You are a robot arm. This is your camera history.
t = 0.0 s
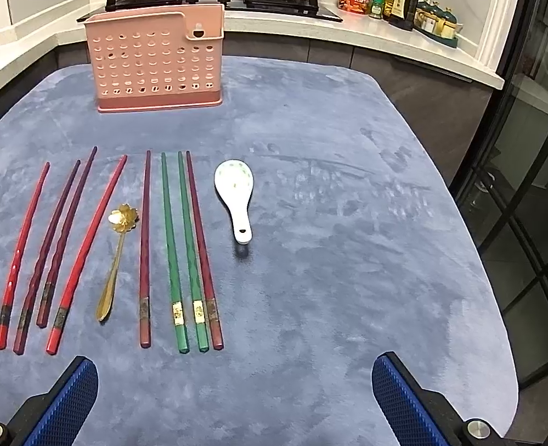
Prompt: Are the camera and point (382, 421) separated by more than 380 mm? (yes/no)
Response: No.

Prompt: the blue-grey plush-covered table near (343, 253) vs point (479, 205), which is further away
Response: The farther one is point (479, 205).

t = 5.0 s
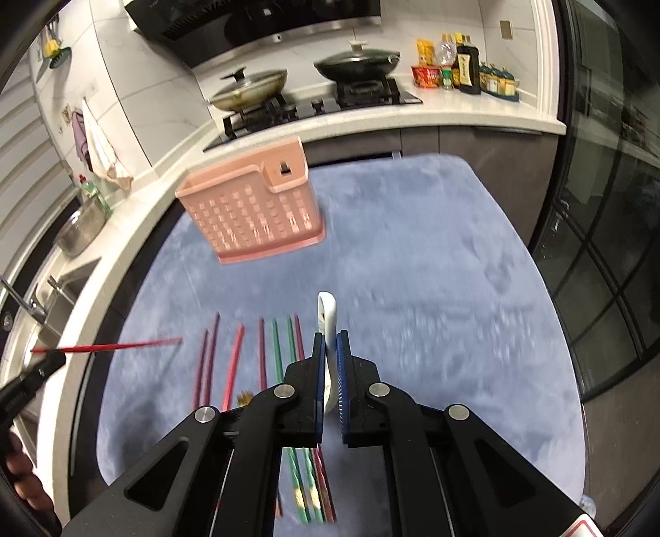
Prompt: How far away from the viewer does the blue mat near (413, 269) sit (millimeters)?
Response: I'd estimate 314 mm.

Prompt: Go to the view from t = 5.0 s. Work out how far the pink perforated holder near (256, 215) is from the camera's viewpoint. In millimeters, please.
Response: Around 333 mm.

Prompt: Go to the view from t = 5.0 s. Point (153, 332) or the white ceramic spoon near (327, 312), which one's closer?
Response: The white ceramic spoon near (327, 312), I think.

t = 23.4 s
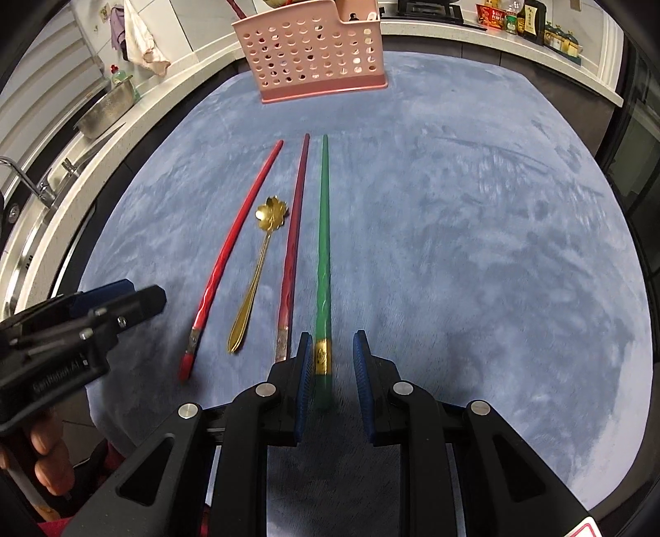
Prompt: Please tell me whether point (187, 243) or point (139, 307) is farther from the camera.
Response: Point (187, 243) is the more distant one.

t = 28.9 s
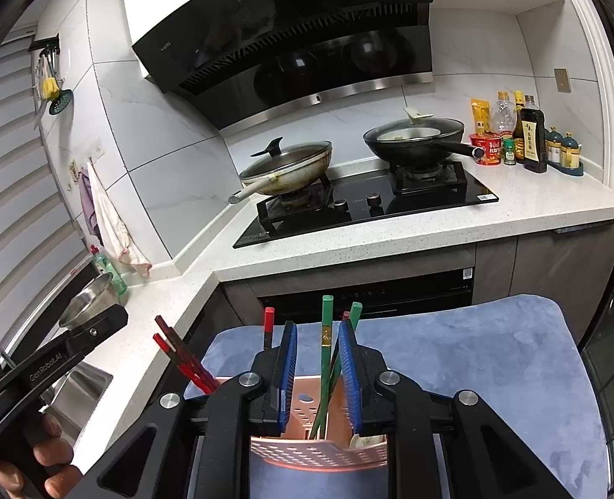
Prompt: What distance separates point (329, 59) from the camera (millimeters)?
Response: It's roughly 712 mm from the lens.

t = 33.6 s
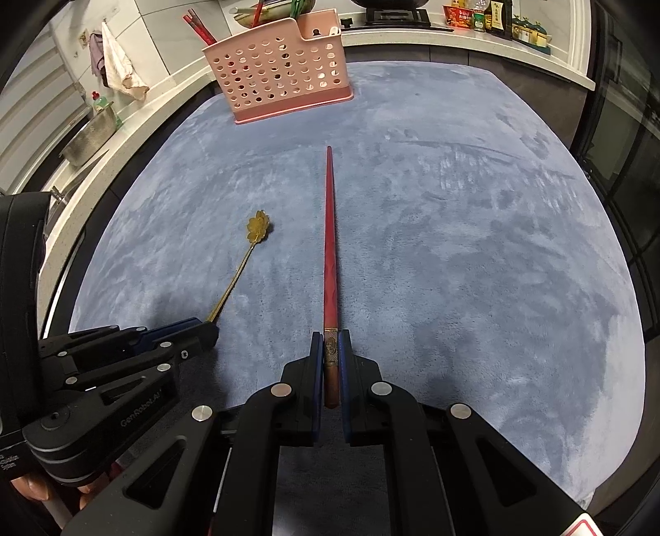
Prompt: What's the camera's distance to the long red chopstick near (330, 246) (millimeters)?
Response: The long red chopstick near (330, 246) sits about 167 mm away.

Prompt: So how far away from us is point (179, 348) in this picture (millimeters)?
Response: 124 mm, roughly.

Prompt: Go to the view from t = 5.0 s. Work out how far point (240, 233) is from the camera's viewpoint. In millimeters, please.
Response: Around 352 mm.

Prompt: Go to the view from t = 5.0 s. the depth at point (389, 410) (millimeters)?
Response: It's 64 mm away.

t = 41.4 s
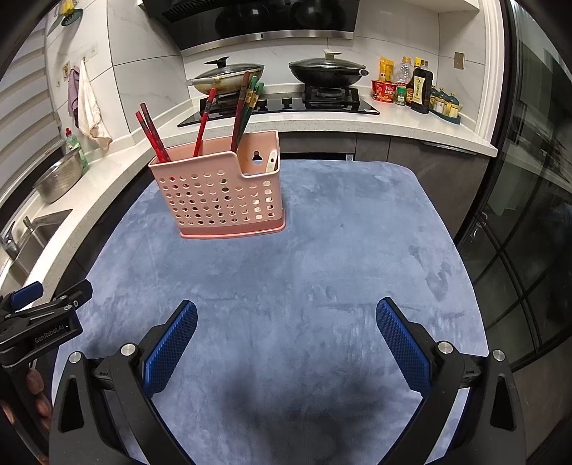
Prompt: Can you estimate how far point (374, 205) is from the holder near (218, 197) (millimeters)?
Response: That's roughly 270 mm.

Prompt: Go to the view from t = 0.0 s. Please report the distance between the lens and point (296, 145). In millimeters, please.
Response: About 417 mm.

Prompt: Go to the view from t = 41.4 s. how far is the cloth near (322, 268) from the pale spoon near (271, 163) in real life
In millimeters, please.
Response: About 169 mm apart.

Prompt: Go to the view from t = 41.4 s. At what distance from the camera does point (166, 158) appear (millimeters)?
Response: Around 291 mm.

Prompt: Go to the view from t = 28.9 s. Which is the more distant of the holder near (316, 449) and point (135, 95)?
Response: Point (135, 95) sits farther back.

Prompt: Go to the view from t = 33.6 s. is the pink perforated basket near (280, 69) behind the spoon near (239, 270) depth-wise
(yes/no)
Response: Yes.

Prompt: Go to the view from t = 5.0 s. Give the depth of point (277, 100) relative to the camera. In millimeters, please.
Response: About 871 mm.

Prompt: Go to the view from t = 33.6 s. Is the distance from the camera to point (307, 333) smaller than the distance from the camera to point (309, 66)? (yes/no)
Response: Yes.

